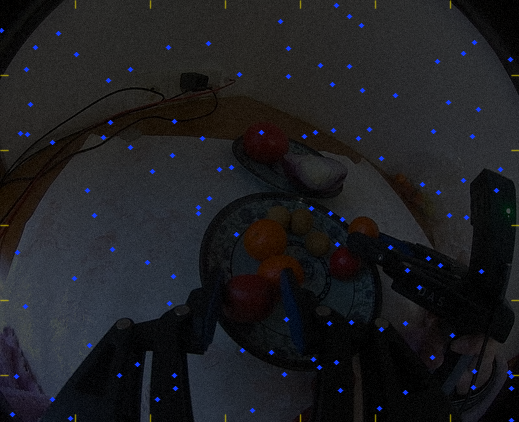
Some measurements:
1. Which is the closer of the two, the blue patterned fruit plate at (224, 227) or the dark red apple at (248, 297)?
The closer one is the dark red apple.
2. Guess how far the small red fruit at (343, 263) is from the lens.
The camera is 0.162 meters from the small red fruit at (343, 263).
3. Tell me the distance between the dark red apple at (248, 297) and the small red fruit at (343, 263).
It comes to 0.104 meters.
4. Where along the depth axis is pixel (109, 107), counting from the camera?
Looks like 0.286 meters.
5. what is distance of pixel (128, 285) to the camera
Maybe 0.126 meters.
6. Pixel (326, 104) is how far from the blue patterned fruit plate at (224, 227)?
~0.539 meters
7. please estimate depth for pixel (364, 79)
Maybe 0.375 meters.
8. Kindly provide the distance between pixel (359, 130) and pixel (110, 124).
Close to 0.628 meters.
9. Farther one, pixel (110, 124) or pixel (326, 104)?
Pixel (326, 104), by depth.
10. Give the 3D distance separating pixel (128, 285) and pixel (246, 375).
About 0.108 meters.
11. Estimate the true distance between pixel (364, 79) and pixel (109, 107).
Looks like 0.639 meters.
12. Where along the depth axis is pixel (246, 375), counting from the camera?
The depth is 0.106 meters.
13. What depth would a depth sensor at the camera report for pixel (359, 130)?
Around 0.475 meters.
